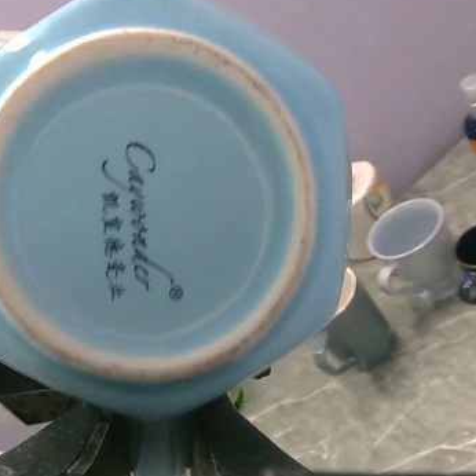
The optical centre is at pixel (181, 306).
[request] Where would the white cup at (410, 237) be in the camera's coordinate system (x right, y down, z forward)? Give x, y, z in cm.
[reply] 25.8, -7.8, 60.6
